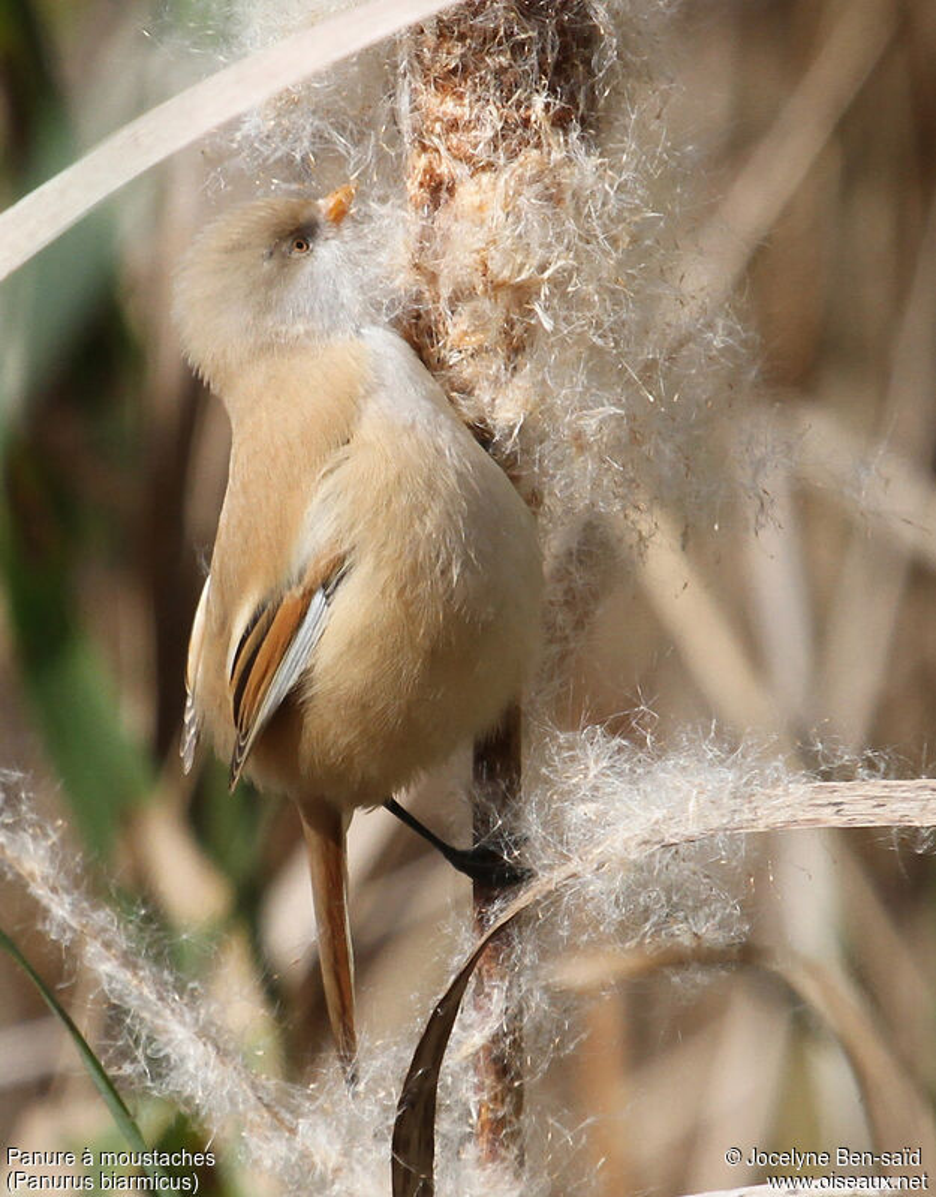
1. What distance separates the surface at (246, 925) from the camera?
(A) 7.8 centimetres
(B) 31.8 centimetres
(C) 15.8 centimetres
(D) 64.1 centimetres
(B)
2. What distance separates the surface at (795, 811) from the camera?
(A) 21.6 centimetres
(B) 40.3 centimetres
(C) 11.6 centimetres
(A)
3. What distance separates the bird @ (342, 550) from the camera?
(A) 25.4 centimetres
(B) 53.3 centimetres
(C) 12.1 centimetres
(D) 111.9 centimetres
(A)
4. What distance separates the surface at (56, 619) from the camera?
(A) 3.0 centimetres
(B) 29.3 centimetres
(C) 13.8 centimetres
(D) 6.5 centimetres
(B)
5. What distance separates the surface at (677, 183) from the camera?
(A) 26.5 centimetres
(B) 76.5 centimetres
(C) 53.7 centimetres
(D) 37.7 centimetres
(A)
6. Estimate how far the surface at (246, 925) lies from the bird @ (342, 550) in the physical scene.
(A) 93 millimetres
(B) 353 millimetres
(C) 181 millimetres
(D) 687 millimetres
(A)
